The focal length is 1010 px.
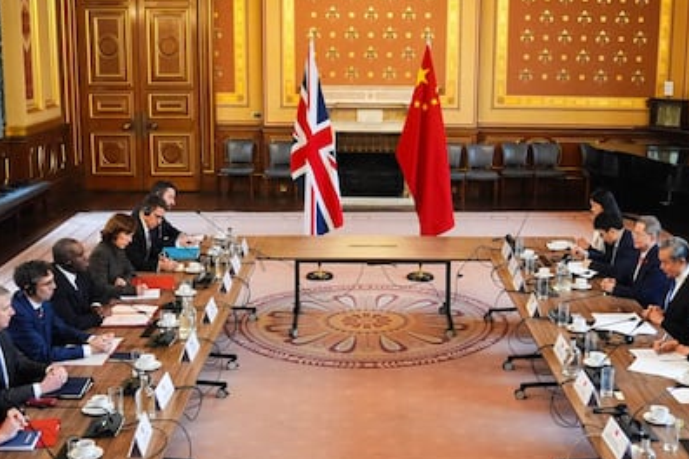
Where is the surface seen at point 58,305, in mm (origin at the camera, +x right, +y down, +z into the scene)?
(-1806, 481, 6424)

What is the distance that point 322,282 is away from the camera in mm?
9822

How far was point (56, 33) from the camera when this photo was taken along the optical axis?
44.8ft

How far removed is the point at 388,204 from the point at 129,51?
416 cm

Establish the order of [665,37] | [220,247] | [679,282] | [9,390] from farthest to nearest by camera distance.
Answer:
[665,37] → [220,247] → [679,282] → [9,390]

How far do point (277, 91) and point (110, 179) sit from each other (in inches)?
107

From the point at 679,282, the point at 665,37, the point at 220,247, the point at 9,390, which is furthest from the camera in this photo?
the point at 665,37

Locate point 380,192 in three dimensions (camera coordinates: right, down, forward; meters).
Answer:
(0.49, -0.50, 13.59)

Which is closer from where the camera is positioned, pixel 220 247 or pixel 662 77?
pixel 220 247

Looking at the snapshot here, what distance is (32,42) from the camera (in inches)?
504

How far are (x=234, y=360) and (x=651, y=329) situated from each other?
3156 mm

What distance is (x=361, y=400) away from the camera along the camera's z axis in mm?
6756

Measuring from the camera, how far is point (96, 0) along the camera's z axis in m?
13.8

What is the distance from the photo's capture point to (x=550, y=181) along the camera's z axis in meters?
13.9

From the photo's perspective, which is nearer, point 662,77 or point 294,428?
point 294,428

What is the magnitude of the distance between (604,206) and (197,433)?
3.64 m

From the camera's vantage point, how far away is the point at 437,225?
8062 mm

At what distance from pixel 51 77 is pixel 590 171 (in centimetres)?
720

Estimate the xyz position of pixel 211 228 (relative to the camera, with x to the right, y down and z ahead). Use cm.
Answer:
(-154, -1, 1180)

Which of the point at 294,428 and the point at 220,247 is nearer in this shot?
the point at 294,428

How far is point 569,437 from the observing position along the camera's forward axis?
616 cm

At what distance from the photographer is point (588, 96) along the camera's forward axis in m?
13.7

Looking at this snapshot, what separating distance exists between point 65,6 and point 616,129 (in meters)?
7.66
